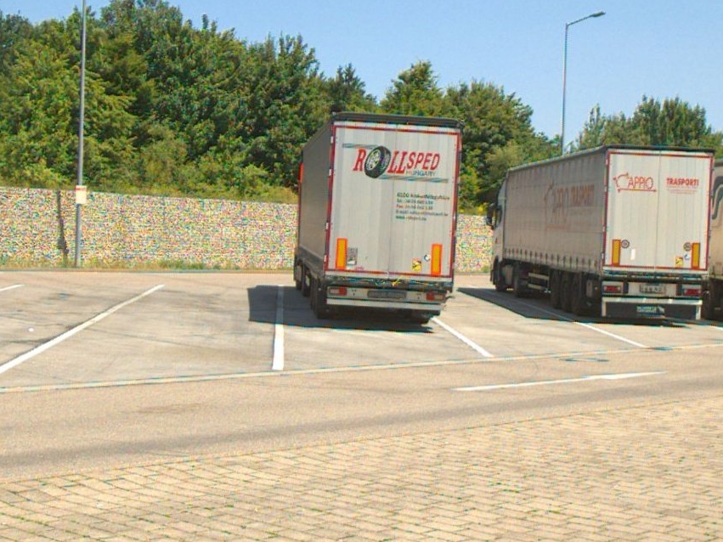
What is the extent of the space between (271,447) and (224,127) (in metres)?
48.4

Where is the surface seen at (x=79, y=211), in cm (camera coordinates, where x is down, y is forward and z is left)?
(-196, 4740, 983)

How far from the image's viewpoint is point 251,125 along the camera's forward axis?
5897cm

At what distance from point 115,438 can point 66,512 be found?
3.81 meters

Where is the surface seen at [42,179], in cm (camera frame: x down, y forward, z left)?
(-318, 4989, 1167)

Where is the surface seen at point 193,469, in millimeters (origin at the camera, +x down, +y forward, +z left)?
(1209, 8734, 1073)

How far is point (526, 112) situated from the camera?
74.1m

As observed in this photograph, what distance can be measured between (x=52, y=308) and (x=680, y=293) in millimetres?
14642

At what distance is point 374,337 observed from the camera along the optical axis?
2501 cm

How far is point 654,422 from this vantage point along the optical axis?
12063 millimetres

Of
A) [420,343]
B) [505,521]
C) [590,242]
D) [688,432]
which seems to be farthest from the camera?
[590,242]

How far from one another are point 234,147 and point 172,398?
4361cm

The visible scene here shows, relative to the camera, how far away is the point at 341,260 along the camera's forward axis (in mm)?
26718

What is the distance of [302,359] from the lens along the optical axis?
20374mm

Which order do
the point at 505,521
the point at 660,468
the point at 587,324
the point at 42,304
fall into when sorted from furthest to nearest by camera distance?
the point at 587,324, the point at 42,304, the point at 660,468, the point at 505,521

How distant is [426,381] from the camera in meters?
17.2

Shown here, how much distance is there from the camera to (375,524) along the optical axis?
23.7 ft

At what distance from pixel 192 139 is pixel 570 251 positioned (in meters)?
24.4

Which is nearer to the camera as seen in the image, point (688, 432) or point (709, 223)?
point (688, 432)

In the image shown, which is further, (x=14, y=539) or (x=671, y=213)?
(x=671, y=213)

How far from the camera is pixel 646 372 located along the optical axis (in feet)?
63.3

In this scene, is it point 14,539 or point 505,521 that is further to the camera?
point 505,521

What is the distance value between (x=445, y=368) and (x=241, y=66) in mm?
40091
